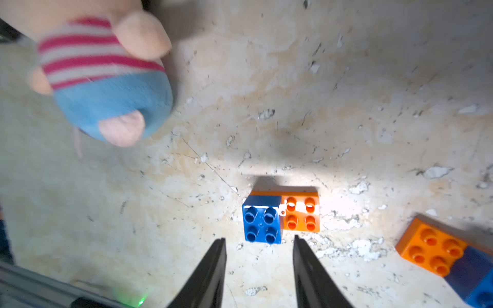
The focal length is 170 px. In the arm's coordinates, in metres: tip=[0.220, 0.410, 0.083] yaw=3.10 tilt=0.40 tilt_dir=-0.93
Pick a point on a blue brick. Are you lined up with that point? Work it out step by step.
Blue brick: at (262, 220)
Where the gripper would land: (267, 211)
Gap right in the picture ≈ -0.004 m
Gap up in the picture ≈ -0.008 m
Picture right, in the arm's axes = (cos(yaw), sin(yaw)) = (cos(3.10), sin(3.10)) = (-0.999, 0.042)
Picture up, in the arm's axes = (-sin(yaw), cos(yaw)) = (-0.042, -0.999)
Move = gap right × picture right + gap up × picture up = -0.004 × (-0.999, 0.042) + (-0.008) × (-0.042, -0.999) = (0.004, 0.008) m
New position = tip + move = (0.220, 0.410) + (0.004, 0.008) = (0.224, 0.418) m
Distance to move = √(0.004² + 0.008²) = 0.009 m
Lined up (within 0.02 m)? 0.009 < 0.02, so yes
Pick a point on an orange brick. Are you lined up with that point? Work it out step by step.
Orange brick: at (430, 248)
Where the gripper would land: (267, 211)
Gap right in the picture ≈ 0.122 m
Gap up in the picture ≈ -0.024 m
Picture right, in the arm's axes = (cos(yaw), sin(yaw)) = (cos(3.10), sin(3.10)) = (-0.999, 0.042)
Picture up, in the arm's axes = (-sin(yaw), cos(yaw)) = (-0.042, -0.999)
Move = gap right × picture right + gap up × picture up = 0.122 × (-0.999, 0.042) + (-0.024) × (-0.042, -0.999) = (-0.121, 0.029) m
New position = tip + move = (0.220, 0.410) + (-0.121, 0.029) = (0.099, 0.439) m
Distance to move = √((-0.121)² + 0.029²) = 0.124 m
Lined up (within 0.02 m)? 0.124 ≥ 0.02, so no
